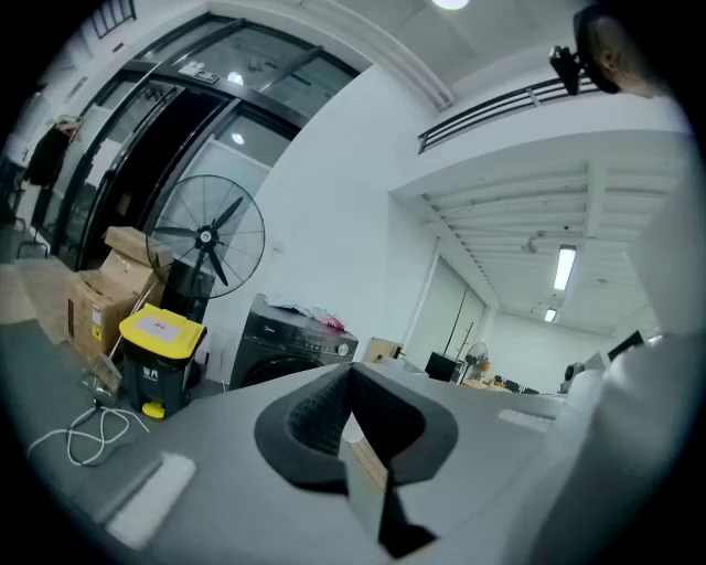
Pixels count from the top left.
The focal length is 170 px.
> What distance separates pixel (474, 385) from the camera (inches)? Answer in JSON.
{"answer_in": 120.0}
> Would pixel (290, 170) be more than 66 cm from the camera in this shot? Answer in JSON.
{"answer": true}
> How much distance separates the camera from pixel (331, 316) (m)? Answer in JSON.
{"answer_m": 0.984}
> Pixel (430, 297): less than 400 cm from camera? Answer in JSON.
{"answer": true}
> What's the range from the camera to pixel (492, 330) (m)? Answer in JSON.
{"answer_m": 4.377}
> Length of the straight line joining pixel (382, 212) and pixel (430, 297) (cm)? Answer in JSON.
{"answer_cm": 169.0}
